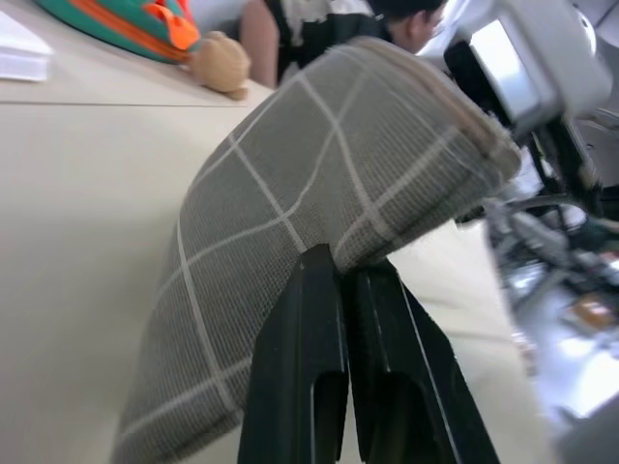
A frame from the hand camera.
Prompt: Of pixel (351, 259) and the grey plaid pouch at (320, 184), which has the smaller depth?
Response: pixel (351, 259)

Prompt: When you look at this picture and think about how far things are from the camera, which would you say is nearer, pixel (289, 222) or pixel (390, 294)?
Response: pixel (390, 294)

Prompt: How far is pixel (191, 26) from me, looking through this camera in cm? Leave out the unit.
Response: 48.4

Prompt: Check which of pixel (360, 299) and pixel (347, 78) is farther from the camera.
Response: pixel (347, 78)

Prompt: Report the point-to-point distance between the grey plaid pouch at (320, 184) and pixel (360, 299). Measure in cm. Leave out the unit.
Response: 4.5

Prompt: How far is pixel (116, 19) from me, looking through this camera in cm? Leave out the unit.
Response: 44.8

Prompt: Please compute the straight-line distance between pixel (347, 78) and pixel (351, 259). Measure in cm. Leave out the unit.
Response: 6.7

